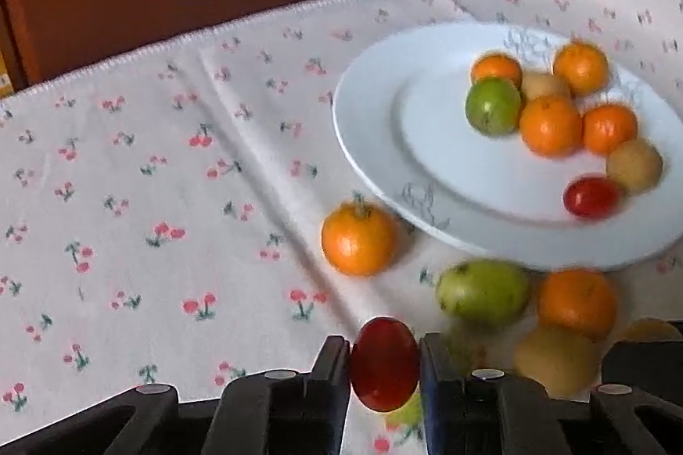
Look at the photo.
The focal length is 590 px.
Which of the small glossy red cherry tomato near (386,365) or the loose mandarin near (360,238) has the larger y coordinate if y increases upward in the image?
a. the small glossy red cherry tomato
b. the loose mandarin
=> b.
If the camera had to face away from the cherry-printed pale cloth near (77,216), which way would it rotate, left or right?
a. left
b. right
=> b.
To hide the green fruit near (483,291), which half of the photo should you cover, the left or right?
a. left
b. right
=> b.
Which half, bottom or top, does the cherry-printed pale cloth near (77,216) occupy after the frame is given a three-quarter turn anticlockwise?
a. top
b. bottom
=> a.
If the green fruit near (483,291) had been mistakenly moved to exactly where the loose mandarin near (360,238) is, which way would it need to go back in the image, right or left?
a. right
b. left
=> a.
